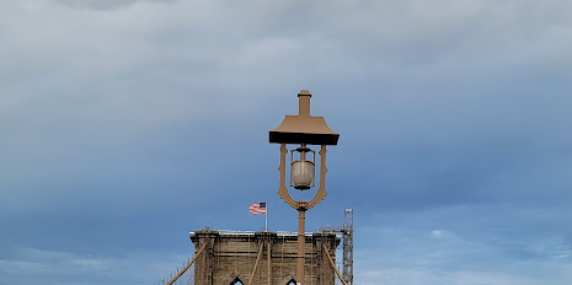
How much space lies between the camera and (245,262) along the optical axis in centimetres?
7189

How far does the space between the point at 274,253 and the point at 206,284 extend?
5.81 meters

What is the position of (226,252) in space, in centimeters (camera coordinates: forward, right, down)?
(7242, -462, 861)

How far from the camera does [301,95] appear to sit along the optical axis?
57.3 feet

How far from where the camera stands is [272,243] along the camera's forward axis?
7194 cm

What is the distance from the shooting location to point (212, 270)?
71.1 meters

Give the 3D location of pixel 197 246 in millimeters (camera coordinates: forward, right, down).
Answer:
(72595, -6937, 8143)

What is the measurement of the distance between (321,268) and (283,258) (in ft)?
10.5

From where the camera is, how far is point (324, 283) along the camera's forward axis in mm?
70567

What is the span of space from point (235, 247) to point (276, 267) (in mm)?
3540

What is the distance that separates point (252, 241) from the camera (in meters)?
72.1

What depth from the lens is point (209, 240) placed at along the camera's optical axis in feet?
236

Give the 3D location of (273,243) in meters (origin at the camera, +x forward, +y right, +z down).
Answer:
(72.06, -0.96, 7.91)

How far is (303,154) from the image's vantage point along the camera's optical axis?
1697 centimetres

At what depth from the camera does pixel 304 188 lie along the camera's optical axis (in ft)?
55.0

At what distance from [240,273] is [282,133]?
55.9m
